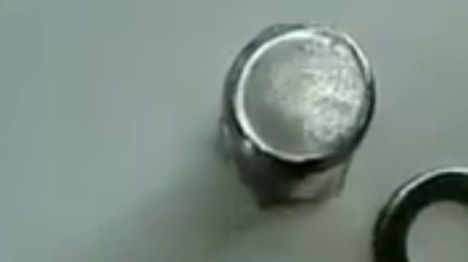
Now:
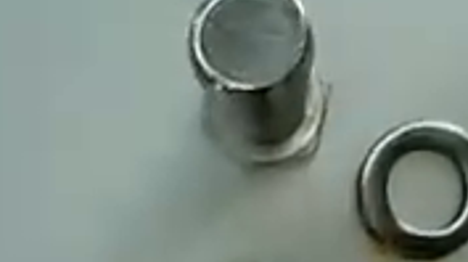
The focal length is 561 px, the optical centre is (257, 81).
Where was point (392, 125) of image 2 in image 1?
[422, 169]
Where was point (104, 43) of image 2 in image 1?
[119, 39]
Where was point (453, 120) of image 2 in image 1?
out of view
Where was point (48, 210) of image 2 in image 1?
[41, 212]
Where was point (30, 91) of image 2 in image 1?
[33, 81]
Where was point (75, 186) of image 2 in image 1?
[72, 190]
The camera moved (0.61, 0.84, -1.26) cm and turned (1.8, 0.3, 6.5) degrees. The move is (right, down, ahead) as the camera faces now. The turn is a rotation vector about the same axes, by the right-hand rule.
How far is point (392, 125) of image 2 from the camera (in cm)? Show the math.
Same point in image 1: (422, 169)
Lens distortion: too large to triangulate
Estimated depth ~ 14.4 cm
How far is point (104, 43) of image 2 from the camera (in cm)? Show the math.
Same point in image 1: (119, 39)
Lens distortion: too large to triangulate
Estimated depth ~ 15.6 cm
